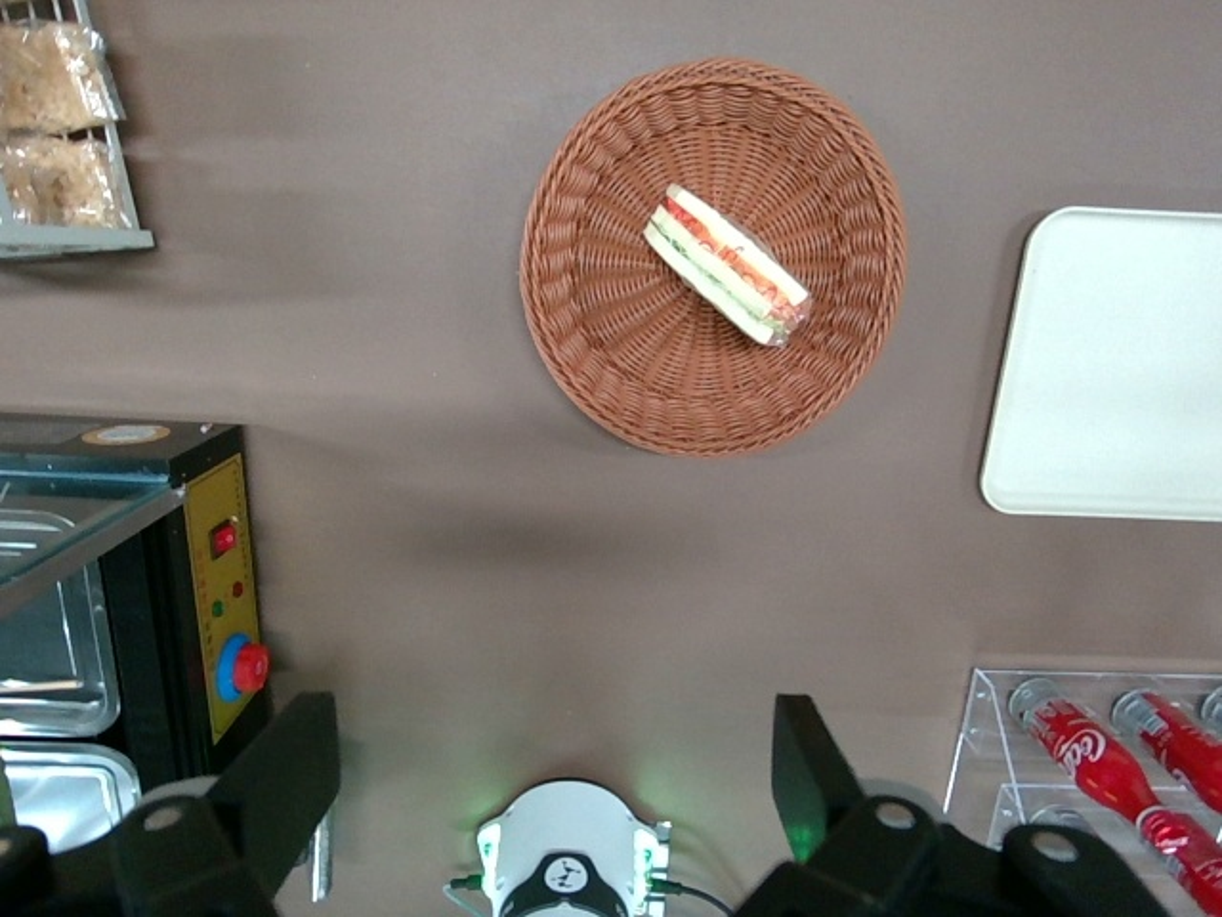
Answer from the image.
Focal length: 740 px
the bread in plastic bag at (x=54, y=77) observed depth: 523 millimeters
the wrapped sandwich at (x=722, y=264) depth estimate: 525 millimeters
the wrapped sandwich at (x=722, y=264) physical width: 51 millimeters
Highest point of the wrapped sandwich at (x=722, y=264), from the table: 128 millimeters
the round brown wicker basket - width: 291 millimeters
